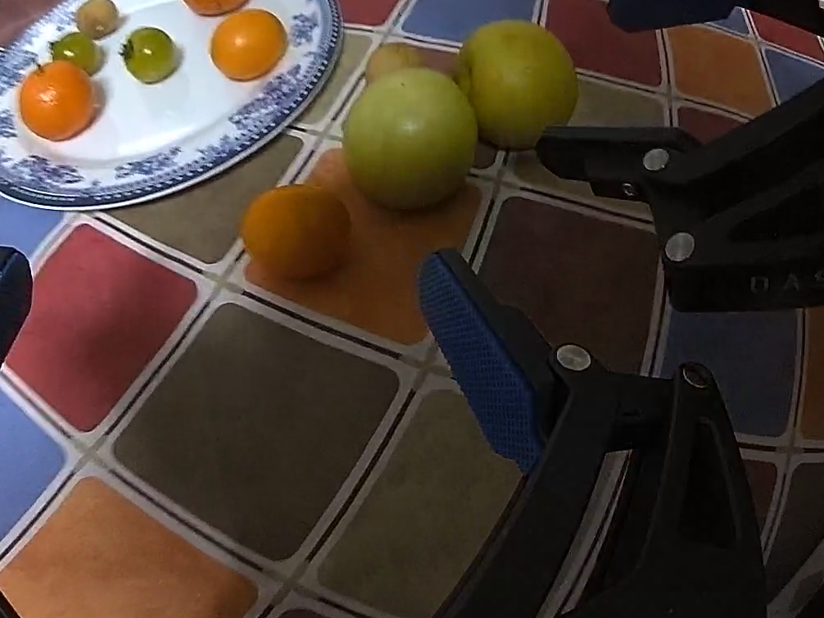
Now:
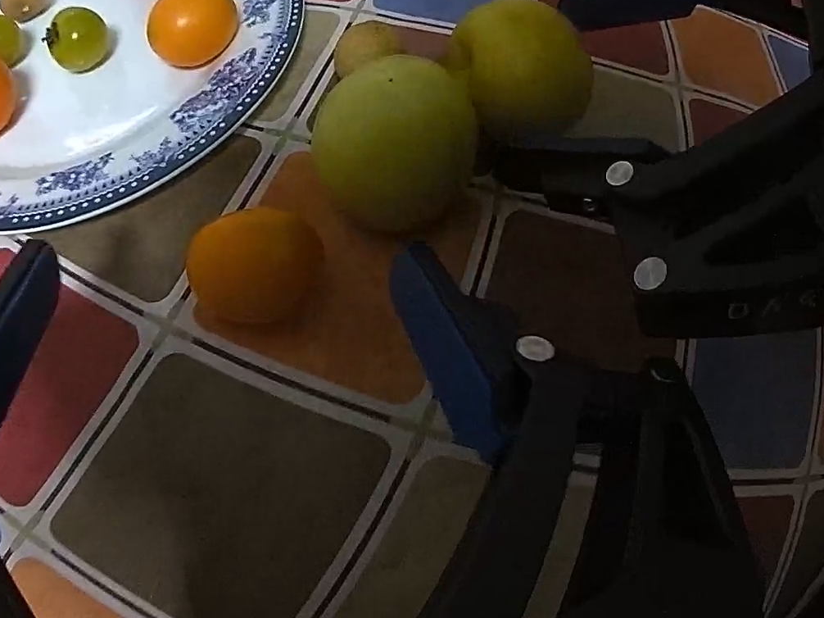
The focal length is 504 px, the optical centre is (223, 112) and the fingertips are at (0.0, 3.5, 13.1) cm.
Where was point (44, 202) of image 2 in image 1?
[123, 184]
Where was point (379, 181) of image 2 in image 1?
[395, 171]
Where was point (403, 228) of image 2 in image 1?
[415, 206]
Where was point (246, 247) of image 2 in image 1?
[288, 217]
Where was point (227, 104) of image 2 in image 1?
[276, 109]
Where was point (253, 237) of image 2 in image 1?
[294, 209]
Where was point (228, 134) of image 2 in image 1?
[276, 133]
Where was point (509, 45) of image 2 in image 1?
[503, 62]
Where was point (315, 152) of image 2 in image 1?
[345, 148]
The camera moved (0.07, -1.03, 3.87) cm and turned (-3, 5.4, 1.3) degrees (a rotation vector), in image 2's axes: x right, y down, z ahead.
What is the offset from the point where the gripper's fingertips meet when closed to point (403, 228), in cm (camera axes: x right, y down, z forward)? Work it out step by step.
Same point in image 1: (415, 206)
Lens distortion: small
With the camera's turn undone = (415, 206) rotated by (3, -5.4, -1.3) degrees = (363, 173)
Shift in y = 173 − 228 = -55 px
Pixels from centre = 173 − 112 = 61 px
Depth = (focal length × move down − pixels from centre × move ahead) / shift = (504 × (-1.03) − 61 × 3.87) / (-55) = (-519.12 − 236.07) / (-55) = -755.19 / (-55) = 13.7 cm
Right of the camera ≈ 5.2 cm
Down from the camera ≈ 3.4 cm
Offset = (right, down, depth) − fingertips = (5.2, 3.4, 13.7) − (0.0, 3.5, 13.1) = (5.2, -0.1, 0.6) cm
Between the fingers? no
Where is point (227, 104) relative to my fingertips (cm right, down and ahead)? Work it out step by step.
Same point in image 1: (276, 109)
Lens distortion: small
With the camera's turn undone = (276, 109) rotated by (3, -5.4, -1.3) degrees = (228, 82)
Shift in y = 82 − 104 = -22 px
Pixels from centre = 82 − 112 = -30 px
Depth = (focal length × move down − pixels from centre × move ahead) / shift = (504 × (-1.03) − (-30) × 3.87) / (-22) = (-519.12 − (-116.1)) / (-22) = -403.02 / (-22) = 18.3 cm
Right of the camera = (x − centre x) × depth / focal length = (227 − 223) × 18.3 / 504 = 0.1 cm
Down from the camera = (y − centre y) × depth / focal length = (104 − 112) × 18.3 / 504 = -0.3 cm
Offset = (right, down, depth) − fingertips = (0.1, -0.3, 18.3) − (0.0, 3.5, 13.1) = (0.1, -3.8, 5.2) cm
Between the fingers? no
